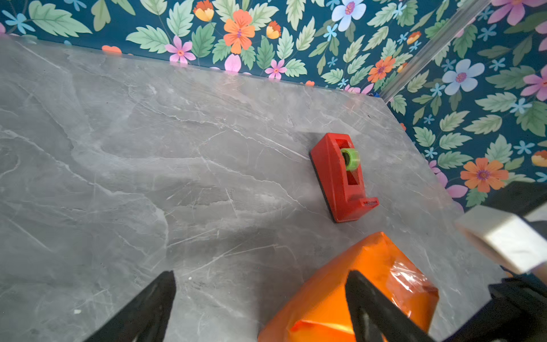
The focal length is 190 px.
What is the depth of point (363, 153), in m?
0.497
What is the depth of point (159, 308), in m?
0.080
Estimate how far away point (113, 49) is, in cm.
40.3
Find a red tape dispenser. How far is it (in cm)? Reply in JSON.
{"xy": [335, 154], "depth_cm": 35.7}
